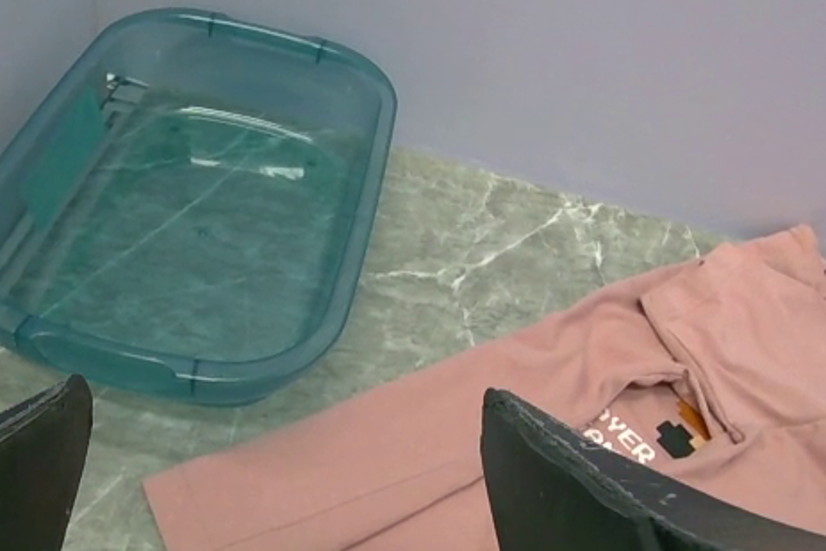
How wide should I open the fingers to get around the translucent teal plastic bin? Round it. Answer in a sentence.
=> The width across the translucent teal plastic bin works out to 0.25m.
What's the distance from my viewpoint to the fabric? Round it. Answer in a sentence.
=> The fabric has a depth from the camera of 0.42m.
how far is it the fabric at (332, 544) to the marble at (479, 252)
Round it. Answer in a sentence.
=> The distance from the fabric at (332, 544) to the marble at (479, 252) is 0.29m.
